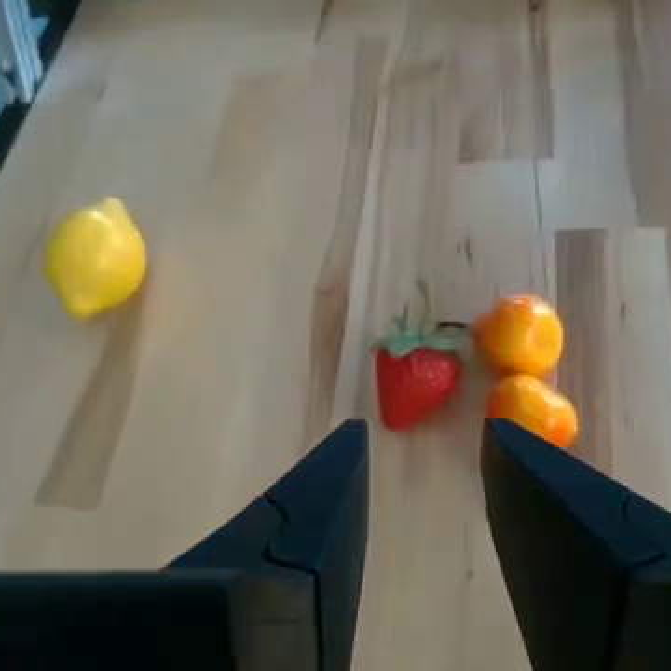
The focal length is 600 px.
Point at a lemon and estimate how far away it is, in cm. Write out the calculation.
Location: (97, 260)
Opposite edges: (48, 282), (142, 236)
Size in pixels = √((142 − 48)² + (282 − 236)²) = 105 px
True size ≈ 4.5 cm
Depth = focal length × true size ÷ size in pixels = 600 × 4.5 ÷ 105 = 25.7 cm
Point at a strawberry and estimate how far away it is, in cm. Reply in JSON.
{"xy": [416, 381], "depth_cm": 21.5}
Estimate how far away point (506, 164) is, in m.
0.28
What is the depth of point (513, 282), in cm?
25.3
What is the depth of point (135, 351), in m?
0.28
